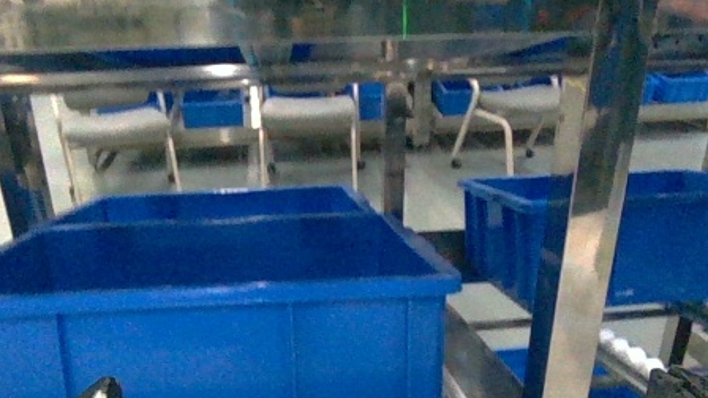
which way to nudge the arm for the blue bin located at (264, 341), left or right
left

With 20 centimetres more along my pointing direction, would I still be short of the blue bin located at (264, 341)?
yes

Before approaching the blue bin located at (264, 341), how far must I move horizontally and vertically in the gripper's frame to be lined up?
left: 6.8 centimetres, down: 26.8 centimetres

